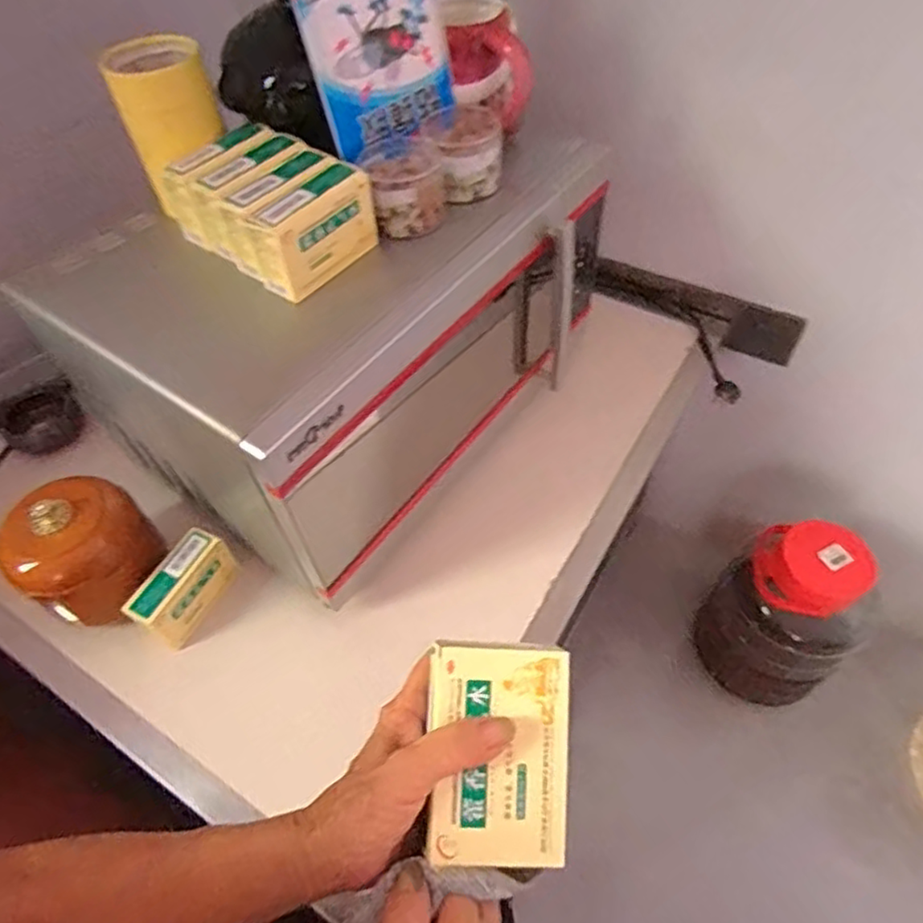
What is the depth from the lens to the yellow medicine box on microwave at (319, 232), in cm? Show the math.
Opposite edges: (257, 279), (373, 201)
True span across the line of sight ≈ 12.0 cm
Span in the image = √((373 - 257)² + (279 - 201)²) = 140 px
Focal length ≈ 640 px
Distance from the camera = focal length × true span / span in the image = 640 × 12.0 / 140 = 54.9 cm
